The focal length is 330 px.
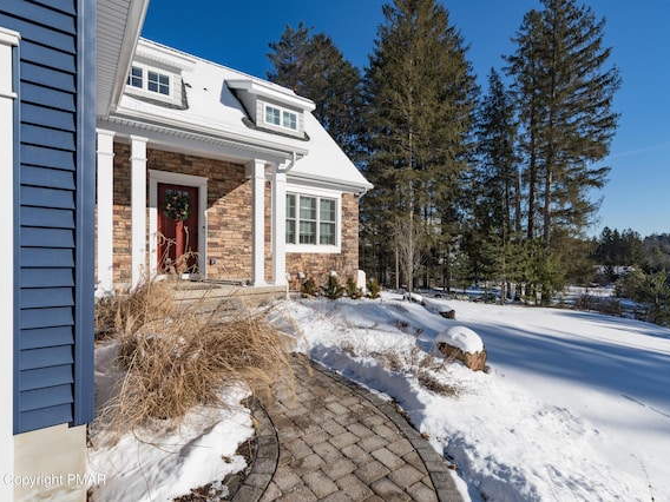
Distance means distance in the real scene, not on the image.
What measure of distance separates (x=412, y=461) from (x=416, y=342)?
8.15 ft

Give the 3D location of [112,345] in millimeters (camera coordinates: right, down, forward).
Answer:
(-2040, 871, 3016)

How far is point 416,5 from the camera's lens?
1440 cm

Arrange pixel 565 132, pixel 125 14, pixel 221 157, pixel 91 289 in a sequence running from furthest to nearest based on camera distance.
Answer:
pixel 565 132 > pixel 221 157 > pixel 125 14 > pixel 91 289

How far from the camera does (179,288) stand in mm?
4352

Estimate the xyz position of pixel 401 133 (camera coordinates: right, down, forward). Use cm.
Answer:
(290, -511, 1431)

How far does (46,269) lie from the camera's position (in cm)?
175

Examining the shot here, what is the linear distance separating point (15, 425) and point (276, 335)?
1.63m

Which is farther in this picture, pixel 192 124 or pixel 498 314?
pixel 498 314

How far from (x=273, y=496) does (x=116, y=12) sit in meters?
3.97

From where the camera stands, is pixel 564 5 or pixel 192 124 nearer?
pixel 192 124

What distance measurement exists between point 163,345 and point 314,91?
743 inches

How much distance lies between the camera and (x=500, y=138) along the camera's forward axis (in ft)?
54.5

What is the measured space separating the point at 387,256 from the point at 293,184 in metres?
9.37

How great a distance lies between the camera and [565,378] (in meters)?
3.80

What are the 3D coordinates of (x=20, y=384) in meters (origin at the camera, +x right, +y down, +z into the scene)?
(-1.58, 0.67, 1.65)

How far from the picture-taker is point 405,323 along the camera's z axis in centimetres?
574

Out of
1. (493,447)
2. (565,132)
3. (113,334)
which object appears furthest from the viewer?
(565,132)

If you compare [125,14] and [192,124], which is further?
[192,124]

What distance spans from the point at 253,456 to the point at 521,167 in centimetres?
1718

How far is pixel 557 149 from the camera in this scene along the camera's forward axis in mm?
13836

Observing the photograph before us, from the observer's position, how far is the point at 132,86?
6.36 m

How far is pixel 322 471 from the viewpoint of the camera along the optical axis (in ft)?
6.66
